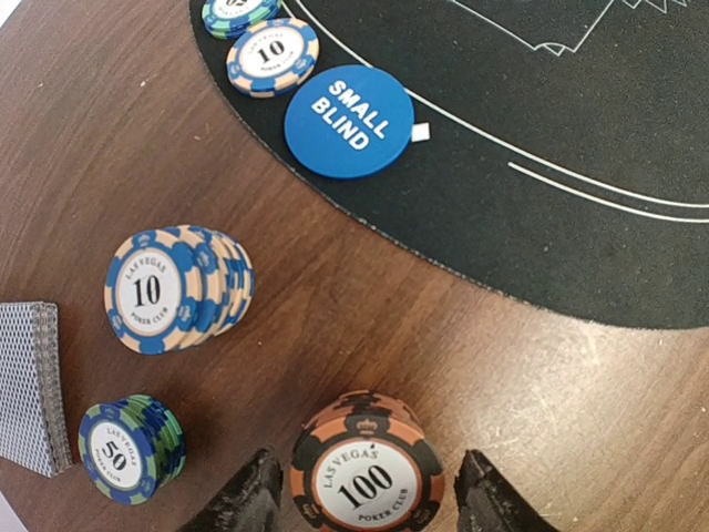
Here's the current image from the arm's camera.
The spot at pixel (413, 486) lies at roughly 3 inches from the camera.
In the real scene, the spot at pixel (434, 256) and the spot at pixel (212, 374) are separated by 4 inches, point to point.
Measured from the camera, the spot at pixel (462, 81) is 5 inches away.
